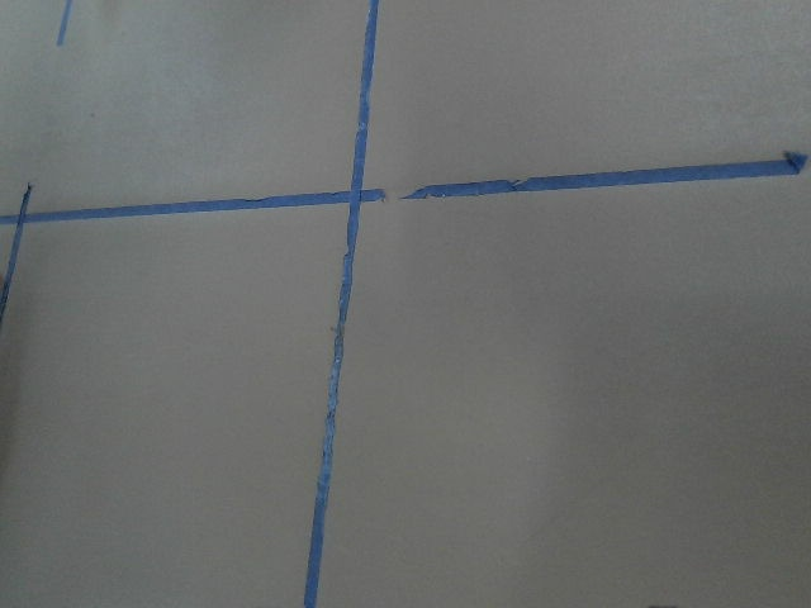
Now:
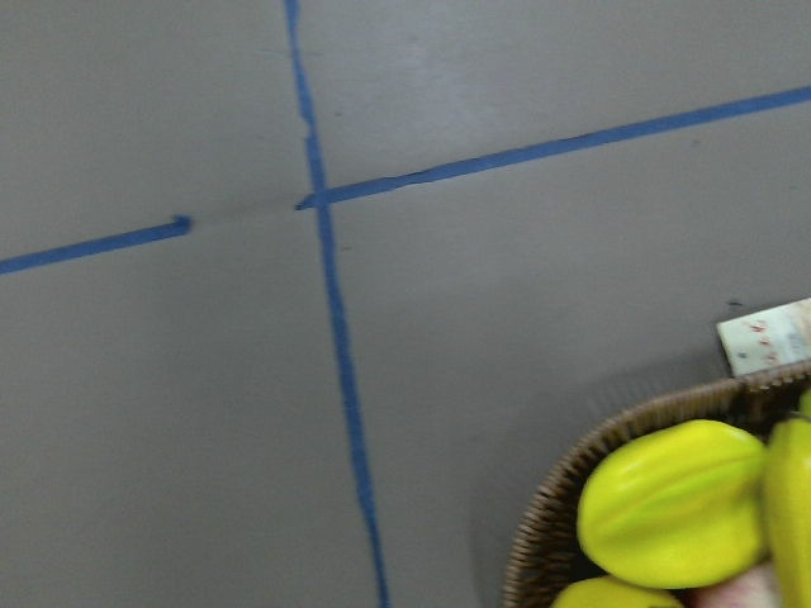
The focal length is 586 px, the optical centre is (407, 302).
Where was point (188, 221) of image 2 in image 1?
[803, 161]
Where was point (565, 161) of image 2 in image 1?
out of view
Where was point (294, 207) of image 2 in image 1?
out of view
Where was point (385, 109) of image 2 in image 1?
out of view
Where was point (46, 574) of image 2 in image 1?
[602, 479]
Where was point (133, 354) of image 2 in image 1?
[720, 288]
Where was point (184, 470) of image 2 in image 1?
[769, 419]
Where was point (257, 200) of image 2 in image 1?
out of view
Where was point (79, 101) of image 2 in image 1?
[680, 24]
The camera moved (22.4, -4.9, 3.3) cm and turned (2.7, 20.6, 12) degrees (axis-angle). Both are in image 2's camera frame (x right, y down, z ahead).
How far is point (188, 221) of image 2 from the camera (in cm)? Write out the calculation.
In image 1: (803, 161)
Lens distortion: small
Corrected for the turn = (803, 161) rotated by (-2.7, -20.6, -12) degrees = (518, 161)
Disparity in x = 518 - 188 = 330 px
Pixels from centre = 518 - 407 = 111 px
Depth = (focal length * move right - pixels from centre * move ahead) / disparity = (586 * 22.4 - 111 * 3.3) / 330 = (13126.4 - 366.3) / 330 = 12760.1 / 330 = 38.7 cm
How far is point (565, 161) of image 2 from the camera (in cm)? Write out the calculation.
In image 1: out of view, so can't triangulate
Estimated depth ≈ 37.9 cm
